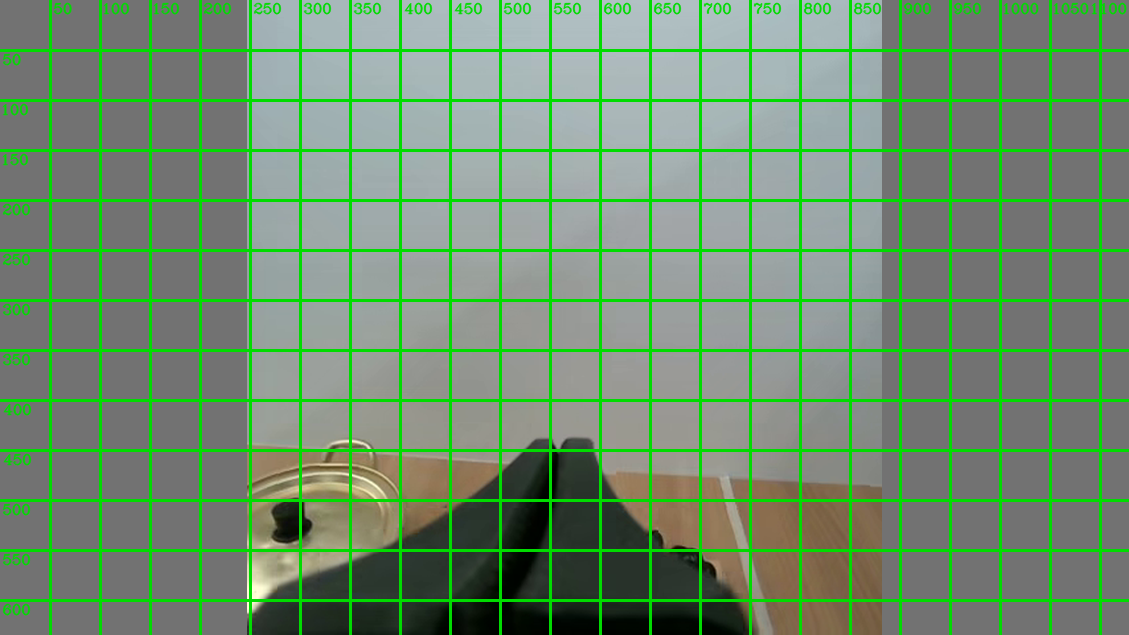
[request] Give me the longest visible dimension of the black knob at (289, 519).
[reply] 3.4 cm
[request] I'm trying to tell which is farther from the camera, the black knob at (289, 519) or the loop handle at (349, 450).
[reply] the loop handle
